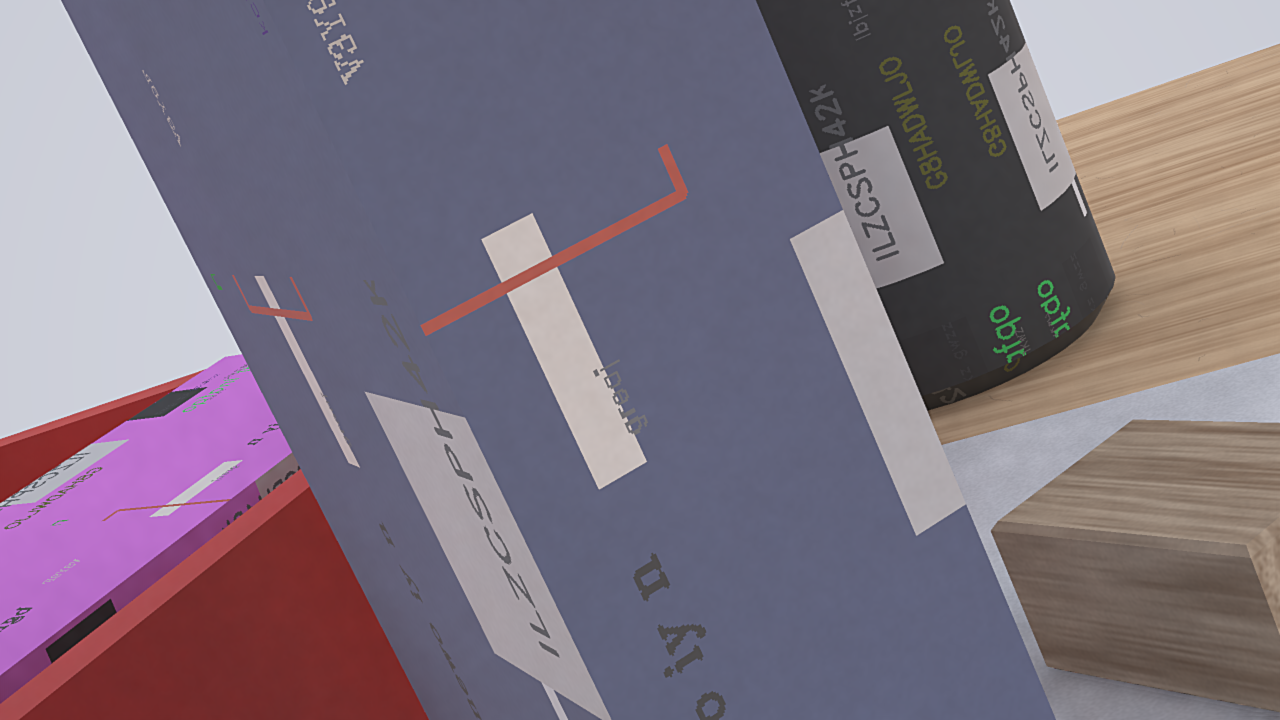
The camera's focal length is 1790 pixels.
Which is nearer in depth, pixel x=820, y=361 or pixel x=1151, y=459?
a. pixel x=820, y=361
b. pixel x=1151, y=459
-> a
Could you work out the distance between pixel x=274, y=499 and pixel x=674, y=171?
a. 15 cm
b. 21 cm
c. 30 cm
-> a
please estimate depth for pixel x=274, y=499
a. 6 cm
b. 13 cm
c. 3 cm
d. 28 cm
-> d
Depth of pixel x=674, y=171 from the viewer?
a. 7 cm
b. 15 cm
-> b
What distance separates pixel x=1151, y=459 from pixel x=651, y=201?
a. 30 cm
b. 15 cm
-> b
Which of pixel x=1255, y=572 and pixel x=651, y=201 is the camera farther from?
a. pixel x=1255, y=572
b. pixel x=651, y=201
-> a
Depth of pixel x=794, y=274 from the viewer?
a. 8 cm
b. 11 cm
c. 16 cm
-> c
